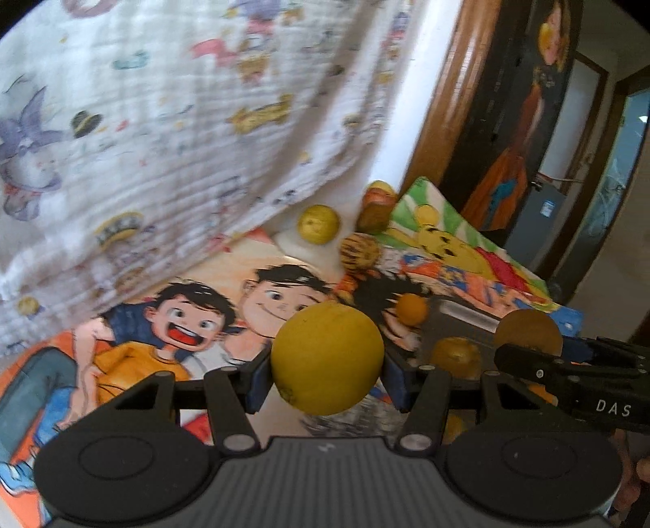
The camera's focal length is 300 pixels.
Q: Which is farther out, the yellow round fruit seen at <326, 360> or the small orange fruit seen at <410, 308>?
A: the small orange fruit
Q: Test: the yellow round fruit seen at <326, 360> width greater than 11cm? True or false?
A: false
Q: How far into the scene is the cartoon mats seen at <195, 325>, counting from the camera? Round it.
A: approximately 24cm
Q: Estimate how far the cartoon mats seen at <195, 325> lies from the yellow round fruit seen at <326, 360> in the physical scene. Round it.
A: approximately 17cm
